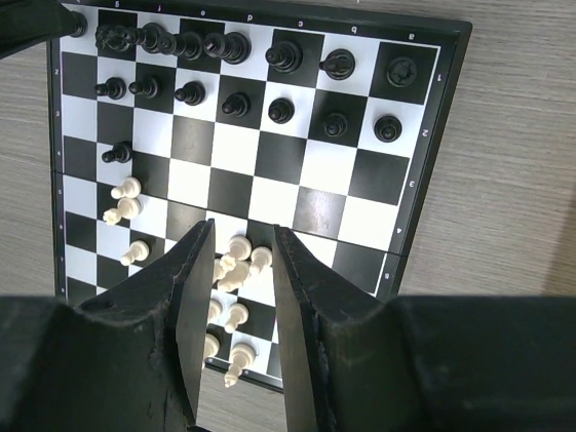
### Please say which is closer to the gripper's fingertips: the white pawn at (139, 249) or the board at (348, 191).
board

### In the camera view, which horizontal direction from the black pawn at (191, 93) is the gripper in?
right

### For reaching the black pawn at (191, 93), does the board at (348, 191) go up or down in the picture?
up

